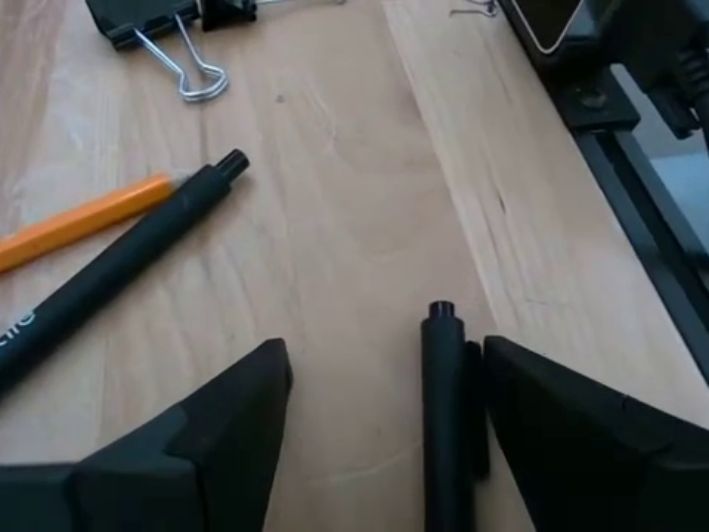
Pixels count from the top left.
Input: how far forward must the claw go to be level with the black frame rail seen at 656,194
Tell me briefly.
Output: Roughly 1.2 centimeters.
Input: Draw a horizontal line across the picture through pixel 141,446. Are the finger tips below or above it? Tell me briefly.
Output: The finger tips appear above pixel 141,446 in the picture.
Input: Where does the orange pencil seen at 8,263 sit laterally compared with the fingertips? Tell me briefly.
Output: 8.1 centimeters to the left, more or less.
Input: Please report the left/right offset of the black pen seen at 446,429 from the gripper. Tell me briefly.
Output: Best guess: 1.0 centimeters to the right.
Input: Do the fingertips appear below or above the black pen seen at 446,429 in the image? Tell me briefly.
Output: The fingertips appear above the black pen seen at 446,429 in the image.
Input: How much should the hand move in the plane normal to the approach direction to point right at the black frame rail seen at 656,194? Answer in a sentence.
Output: The gripper should go 6.4 centimeters to the right and 3.5 centimeters up.
